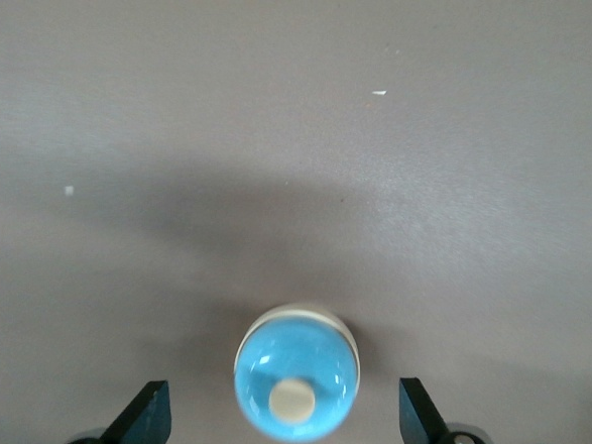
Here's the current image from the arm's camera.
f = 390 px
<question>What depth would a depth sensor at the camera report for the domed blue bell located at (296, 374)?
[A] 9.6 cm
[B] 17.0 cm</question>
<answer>[B] 17.0 cm</answer>
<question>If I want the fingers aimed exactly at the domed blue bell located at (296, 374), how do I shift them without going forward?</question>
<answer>right by 0.5 cm, then up by 0.2 cm</answer>
